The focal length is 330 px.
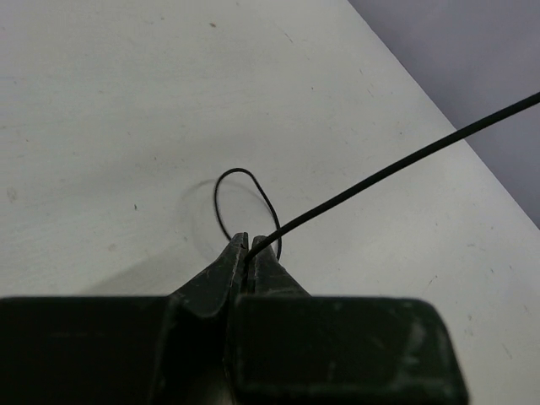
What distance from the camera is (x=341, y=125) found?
36.3 centimetres

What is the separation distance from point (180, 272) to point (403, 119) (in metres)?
0.402

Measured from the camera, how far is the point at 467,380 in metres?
0.267

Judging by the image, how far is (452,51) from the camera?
58.0 cm

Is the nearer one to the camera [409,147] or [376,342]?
[376,342]

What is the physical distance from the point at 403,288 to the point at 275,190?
0.140 metres

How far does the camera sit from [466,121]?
599 mm

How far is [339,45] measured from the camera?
0.475 metres

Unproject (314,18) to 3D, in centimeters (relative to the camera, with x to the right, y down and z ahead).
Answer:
(7.3, -27.1, 47.6)

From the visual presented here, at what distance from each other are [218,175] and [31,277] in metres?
0.126

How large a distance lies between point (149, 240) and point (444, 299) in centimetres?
26.7

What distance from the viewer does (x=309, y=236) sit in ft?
0.834

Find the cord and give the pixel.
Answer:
[389, 169]

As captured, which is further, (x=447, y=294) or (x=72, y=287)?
(x=447, y=294)

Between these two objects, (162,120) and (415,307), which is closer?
(415,307)

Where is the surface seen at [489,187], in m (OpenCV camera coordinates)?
(0.349, -0.028, 0.507)

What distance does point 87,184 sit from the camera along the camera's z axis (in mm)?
184

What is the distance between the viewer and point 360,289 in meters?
0.254
